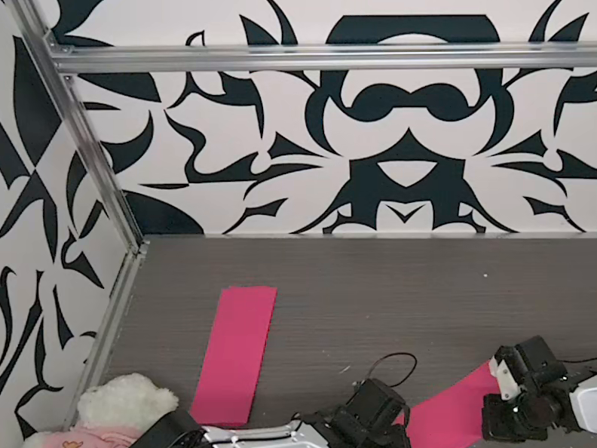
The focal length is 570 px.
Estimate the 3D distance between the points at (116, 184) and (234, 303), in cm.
34.7
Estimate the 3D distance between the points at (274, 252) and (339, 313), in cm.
23.8
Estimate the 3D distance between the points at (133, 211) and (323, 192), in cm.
41.0
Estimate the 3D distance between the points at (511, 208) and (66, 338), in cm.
90.8
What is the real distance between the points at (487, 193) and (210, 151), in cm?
56.3
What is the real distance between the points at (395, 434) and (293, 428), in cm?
23.8
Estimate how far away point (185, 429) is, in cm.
49.9
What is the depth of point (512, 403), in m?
0.84
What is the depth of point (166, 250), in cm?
122.9
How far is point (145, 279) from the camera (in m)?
1.19
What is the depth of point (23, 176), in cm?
91.0
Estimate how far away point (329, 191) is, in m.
1.18
